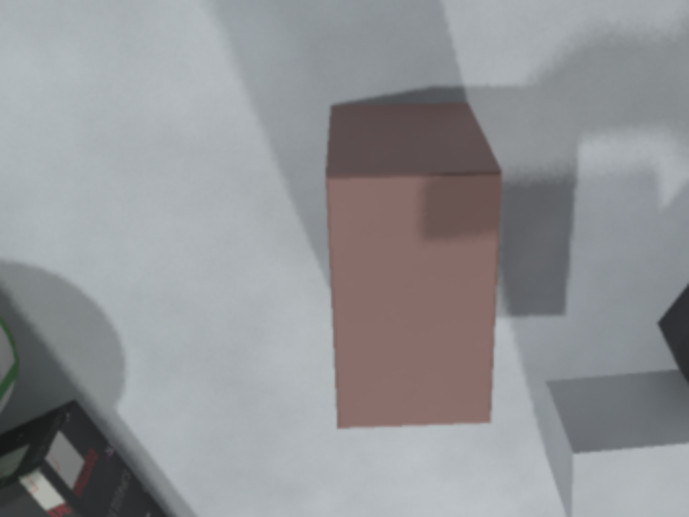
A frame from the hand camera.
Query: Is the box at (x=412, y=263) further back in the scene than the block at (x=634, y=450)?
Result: nope
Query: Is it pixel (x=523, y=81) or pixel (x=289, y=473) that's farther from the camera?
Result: pixel (x=289, y=473)
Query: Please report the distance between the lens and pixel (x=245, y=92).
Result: 288 mm
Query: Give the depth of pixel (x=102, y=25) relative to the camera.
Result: 281 mm
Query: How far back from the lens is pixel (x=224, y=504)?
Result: 353 mm
